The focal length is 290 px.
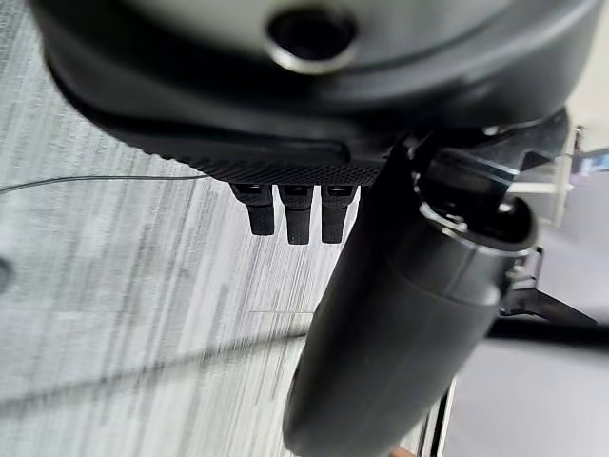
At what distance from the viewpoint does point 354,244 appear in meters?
0.07

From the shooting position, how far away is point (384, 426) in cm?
7.6

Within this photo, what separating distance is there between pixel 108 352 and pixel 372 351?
0.73m

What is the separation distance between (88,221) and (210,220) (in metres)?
0.23

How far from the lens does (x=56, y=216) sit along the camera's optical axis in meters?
0.53

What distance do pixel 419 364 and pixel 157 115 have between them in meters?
0.08

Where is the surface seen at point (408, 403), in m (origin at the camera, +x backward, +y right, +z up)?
(-0.072, 0.022, -0.041)

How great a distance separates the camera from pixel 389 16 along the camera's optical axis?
0.05 metres

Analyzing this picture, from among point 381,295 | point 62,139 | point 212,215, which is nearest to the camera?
point 381,295

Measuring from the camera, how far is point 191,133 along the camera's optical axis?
0.06m

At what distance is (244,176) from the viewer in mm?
95

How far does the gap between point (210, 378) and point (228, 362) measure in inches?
2.24

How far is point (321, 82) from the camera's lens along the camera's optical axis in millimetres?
54

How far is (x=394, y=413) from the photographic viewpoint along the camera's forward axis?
0.07m

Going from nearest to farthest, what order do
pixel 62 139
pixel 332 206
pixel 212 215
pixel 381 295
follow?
pixel 381 295, pixel 332 206, pixel 62 139, pixel 212 215

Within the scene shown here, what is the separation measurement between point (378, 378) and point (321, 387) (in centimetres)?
1.7

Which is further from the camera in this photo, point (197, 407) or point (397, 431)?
point (197, 407)

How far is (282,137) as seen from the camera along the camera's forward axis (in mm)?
63

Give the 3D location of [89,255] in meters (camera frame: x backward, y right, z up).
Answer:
(-0.571, -0.452, -0.032)

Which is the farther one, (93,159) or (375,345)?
(93,159)

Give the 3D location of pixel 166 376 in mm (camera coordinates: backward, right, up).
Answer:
(-684, -361, -324)

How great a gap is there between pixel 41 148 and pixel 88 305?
0.30 metres

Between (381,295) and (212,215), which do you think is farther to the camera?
(212,215)
